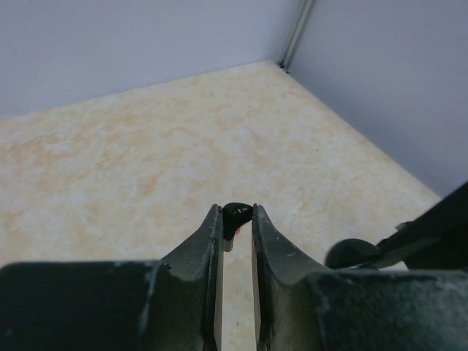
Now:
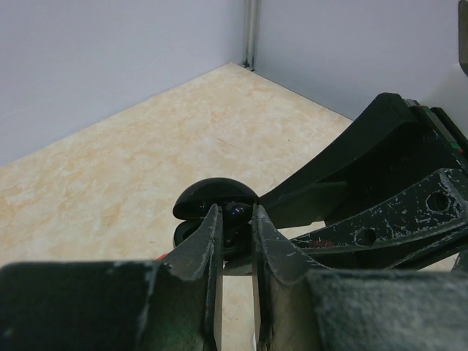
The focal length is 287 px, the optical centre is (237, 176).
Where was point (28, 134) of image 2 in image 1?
[72, 84]
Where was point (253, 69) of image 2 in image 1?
[287, 71]
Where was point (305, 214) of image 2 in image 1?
moved
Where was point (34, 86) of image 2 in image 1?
[92, 39]
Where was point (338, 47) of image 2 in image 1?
[378, 73]
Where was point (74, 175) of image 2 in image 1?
[112, 137]
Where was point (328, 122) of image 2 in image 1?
[353, 141]
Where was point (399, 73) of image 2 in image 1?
[428, 112]
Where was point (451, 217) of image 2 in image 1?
moved
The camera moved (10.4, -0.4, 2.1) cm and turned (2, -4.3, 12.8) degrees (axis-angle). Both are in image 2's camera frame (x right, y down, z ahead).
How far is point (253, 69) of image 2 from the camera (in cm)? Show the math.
Match in image 1: (287, 71)
Lens distortion: small
With the camera's turn undone = (287, 71) rotated by (-2, 4.3, -12.8) degrees = (285, 70)
Disparity in x = 285 - 253 = 32 px
Pixels from centre = 285 - 237 = 48 px
Depth = (focal length · move right - pixels from centre · move ahead) / disparity = (287 · 10.4 - 48 · 2.1) / 32 = (2984.8 - 100.8) / 32 = 2884 / 32 = 90.1 cm
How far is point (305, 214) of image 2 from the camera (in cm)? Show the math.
Match in image 1: it moved, so can't triangulate
Estimated depth ≈ 18.1 cm
